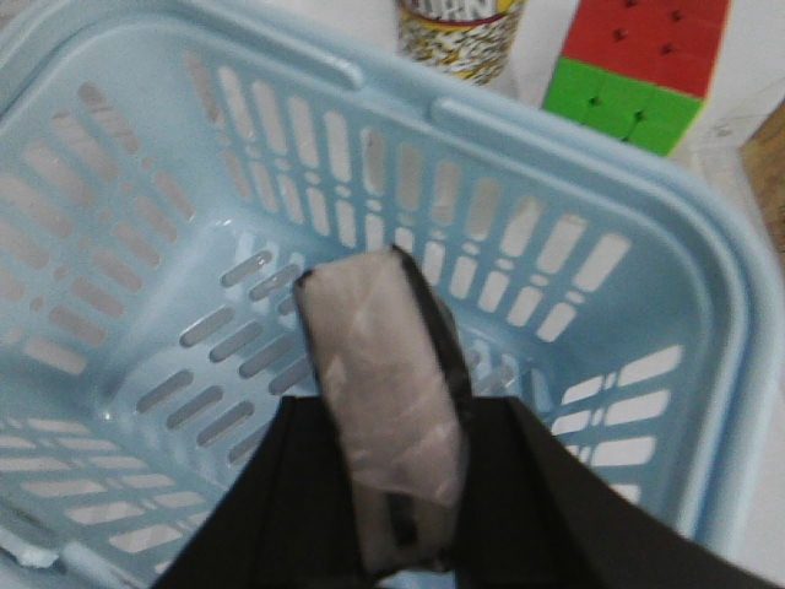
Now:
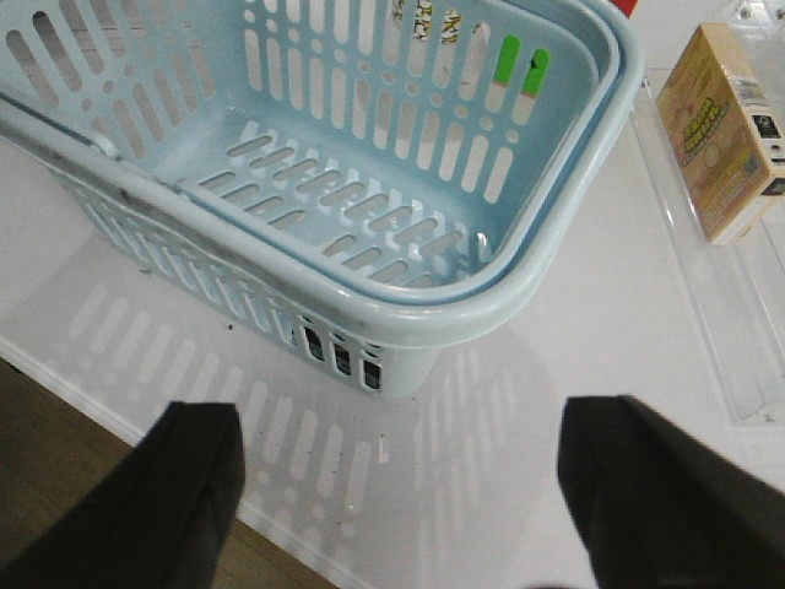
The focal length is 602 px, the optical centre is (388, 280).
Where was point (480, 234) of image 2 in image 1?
[534, 370]
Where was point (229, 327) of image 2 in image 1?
hidden
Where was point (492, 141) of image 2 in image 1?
[547, 295]
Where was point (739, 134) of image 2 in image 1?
out of view
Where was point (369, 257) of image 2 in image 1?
hidden
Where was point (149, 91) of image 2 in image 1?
[113, 251]
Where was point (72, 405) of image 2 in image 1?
out of view
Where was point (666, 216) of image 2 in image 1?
hidden
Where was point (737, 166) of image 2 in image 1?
out of view
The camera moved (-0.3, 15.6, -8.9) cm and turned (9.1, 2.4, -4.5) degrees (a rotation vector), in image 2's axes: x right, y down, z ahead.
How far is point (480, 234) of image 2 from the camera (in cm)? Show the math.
Same point in image 1: (534, 370)
Lens distortion: small
Without the rotation = (534, 370) rotated by (-9.1, -2.4, 4.5) degrees = (501, 480)
Shift in y = 480 - 234 = 246 px
Pixels from centre = 480 - 280 = 200 px
Depth = (focal length · move down - pixels from centre · move ahead) / shift = (602 · 15.6 - 200 · (-8.9)) / 246 = (9391.2 - (-1780)) / 246 = 11171.2 / 246 = 45.4 cm
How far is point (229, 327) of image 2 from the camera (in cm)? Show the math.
Same point in image 1: hidden, so can't triangulate
Depth by eye ≈ 41.1 cm
